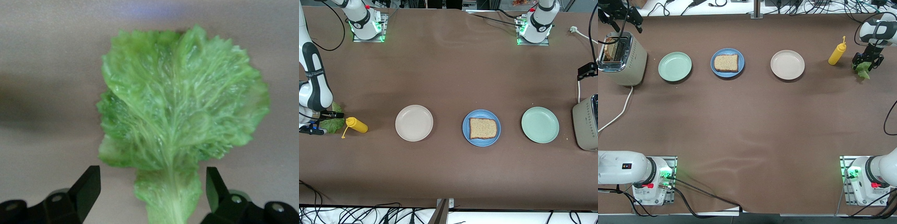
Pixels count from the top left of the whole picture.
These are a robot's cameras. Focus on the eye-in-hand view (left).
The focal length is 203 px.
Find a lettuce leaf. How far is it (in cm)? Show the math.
Pixel: (180, 125)
Edge pixels: (120, 167), (221, 38)
Apparent size = √((221 − 120)² + (167 − 38)²) = 164 px
Actual size ≈ 11.3 cm
Distance = focal length × actual size ÷ apparent size = 203 × 11.3 ÷ 164 = 14.0 cm
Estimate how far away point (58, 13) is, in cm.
12.6
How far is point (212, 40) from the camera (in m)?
0.125
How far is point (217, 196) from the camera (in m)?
0.115
